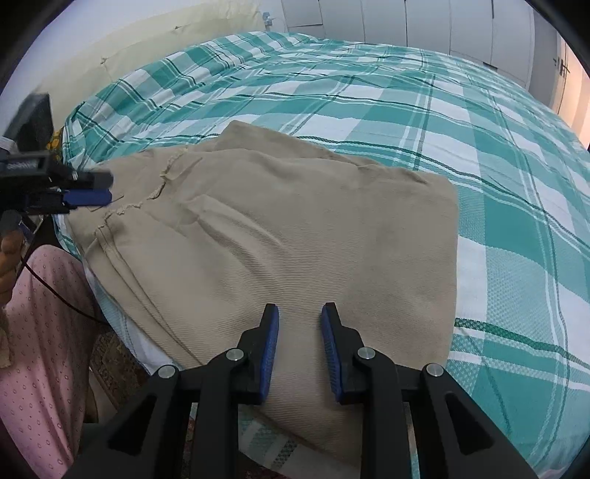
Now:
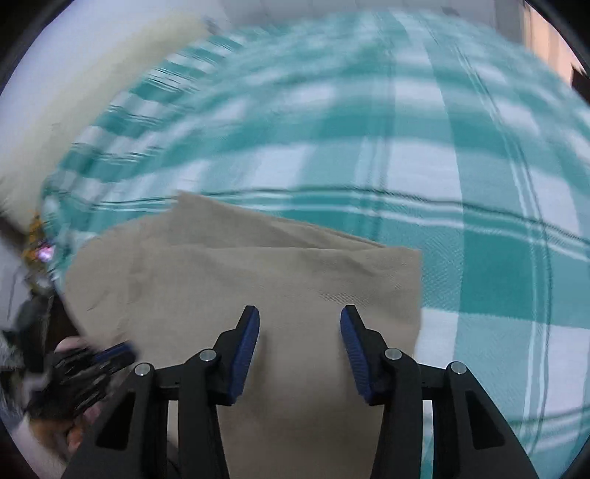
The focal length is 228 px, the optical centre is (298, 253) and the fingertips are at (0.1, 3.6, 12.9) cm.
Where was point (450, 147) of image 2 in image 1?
[472, 146]
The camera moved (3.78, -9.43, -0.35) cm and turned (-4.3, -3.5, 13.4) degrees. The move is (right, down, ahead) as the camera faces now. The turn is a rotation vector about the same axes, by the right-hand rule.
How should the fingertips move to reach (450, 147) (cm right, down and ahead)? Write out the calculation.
Match in image 1: (472, 146)
Lens distortion: too large to triangulate
Depth ≈ 18.7 cm
Right of the camera ≈ 16.6 cm
Down from the camera ≈ -11.5 cm
Offset = (right, down, depth) − fingertips = (16.6, -11.5, 18.7) − (0.1, 3.6, 12.9) = (16.5, -15.1, 5.8) cm
Is that point where the fingertips would close? no
